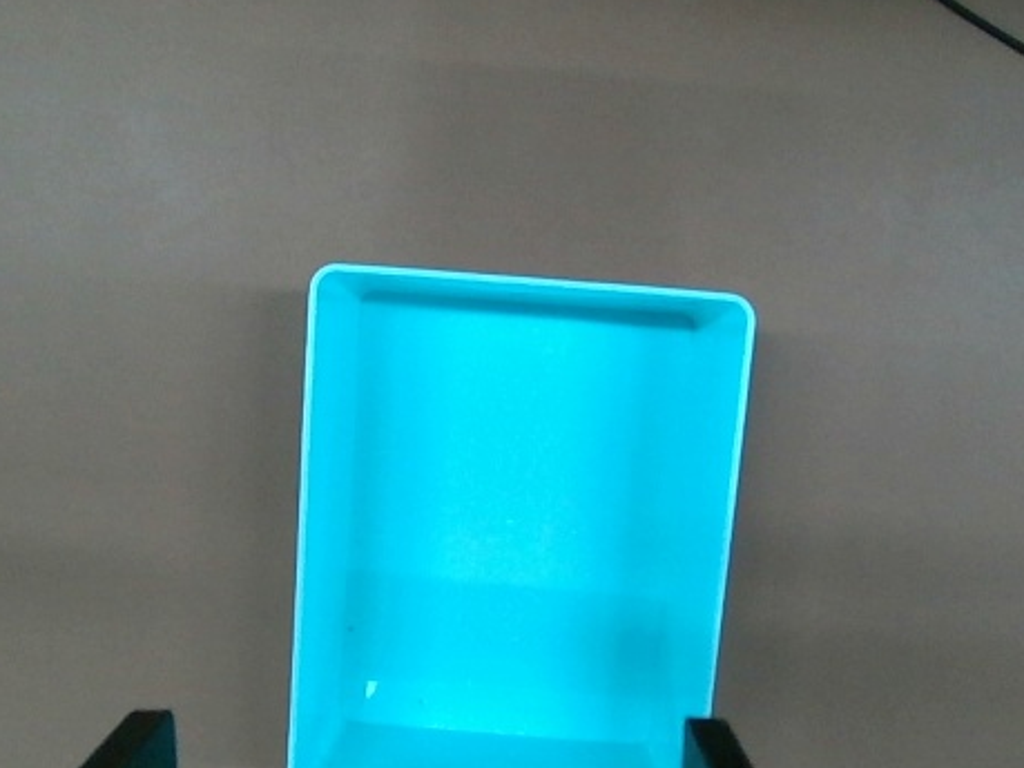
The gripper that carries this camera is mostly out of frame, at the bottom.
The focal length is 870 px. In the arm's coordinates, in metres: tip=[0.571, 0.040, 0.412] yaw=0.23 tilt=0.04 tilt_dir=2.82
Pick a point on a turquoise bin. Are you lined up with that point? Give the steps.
Turquoise bin: pixel (520, 452)
Going straight down, the gripper lands at: (494, 450)
Offset right in the picture ≈ 0.018 m
Offset up in the picture ≈ -0.001 m
Picture right, in the arm's axes = (cos(yaw), sin(yaw)) = (cos(0.23), sin(0.23)) = (0.974, 0.228)
Picture up, in the arm's axes = (-sin(yaw), cos(yaw)) = (-0.228, 0.974)
Move = offset right * picture right + offset up * picture up = 0.018 * (0.974, 0.228) + (-0.001) * (-0.228, 0.974) = (0.018, 0.003) m
New position = tip + move = (0.571, 0.040) + (0.018, 0.003) = (0.589, 0.043) m
Length of the move = sqrt(0.018^2 + 0.003^2) = 0.018 m
Lined up (within 0.02 m)? 0.018 < 0.02, so yes
